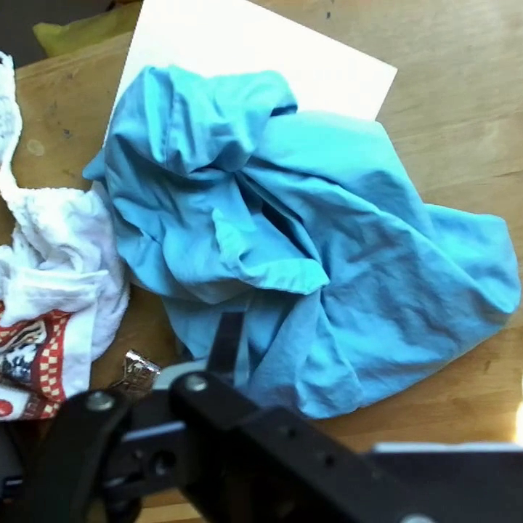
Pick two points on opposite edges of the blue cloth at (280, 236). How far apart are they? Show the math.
Real span ≈ 34.3 cm
Edges: (115, 108), (445, 364)
Apparent span = √((445 − 115)² + (364 − 108)²) = 418 px
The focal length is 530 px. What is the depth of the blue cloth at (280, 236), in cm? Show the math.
Distance from the camera = focal length × real span ÷ apparent span = 530 × 34.3 ÷ 418 = 43.5 cm
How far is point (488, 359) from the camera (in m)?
0.50
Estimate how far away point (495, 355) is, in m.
0.50
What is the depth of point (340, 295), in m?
0.47
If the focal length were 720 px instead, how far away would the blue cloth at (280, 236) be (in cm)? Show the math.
Distance from the camera = focal length × real span ÷ apparent span = 720 × 34.3 ÷ 418 = 59.1 cm
